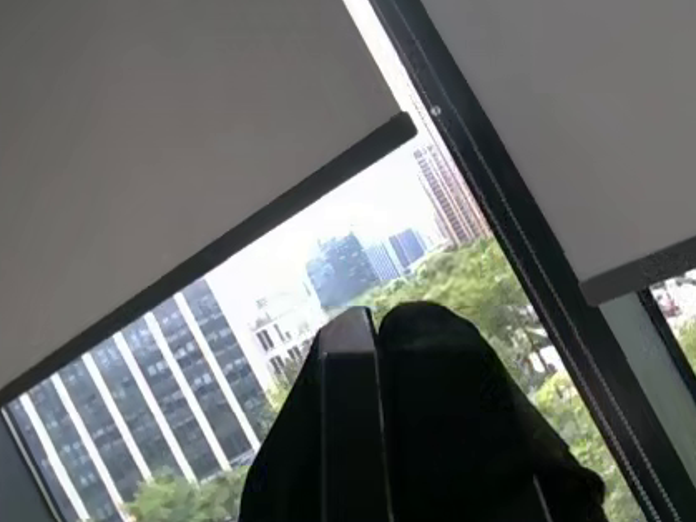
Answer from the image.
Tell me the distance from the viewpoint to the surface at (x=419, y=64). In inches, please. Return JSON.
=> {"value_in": 27.7}
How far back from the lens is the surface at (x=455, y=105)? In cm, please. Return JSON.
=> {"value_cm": 69.9}
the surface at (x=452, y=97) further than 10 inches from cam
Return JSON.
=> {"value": true}
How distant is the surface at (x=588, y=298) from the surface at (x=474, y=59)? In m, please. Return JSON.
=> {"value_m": 0.258}
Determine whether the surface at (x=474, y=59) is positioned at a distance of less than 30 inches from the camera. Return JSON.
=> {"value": true}
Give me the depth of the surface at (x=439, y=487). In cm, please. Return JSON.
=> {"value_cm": 6.3}
